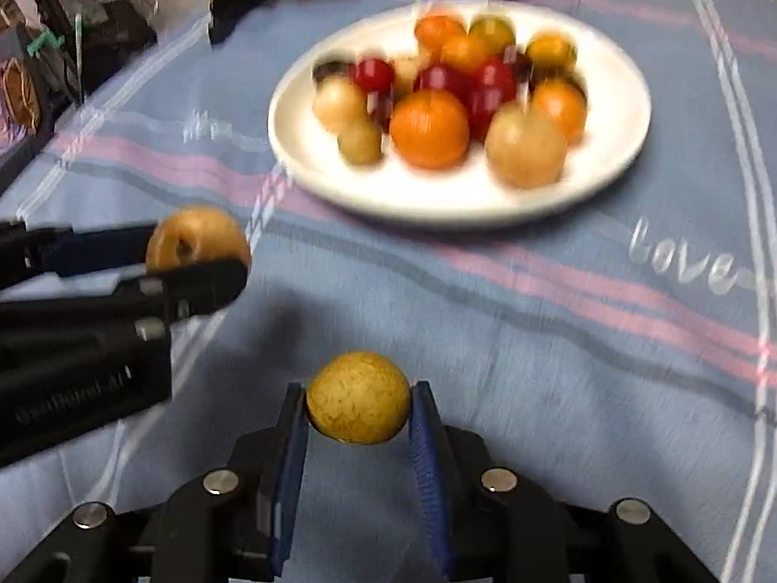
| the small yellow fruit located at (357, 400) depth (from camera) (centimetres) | 10.7 |
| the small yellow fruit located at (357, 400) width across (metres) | 0.027 |
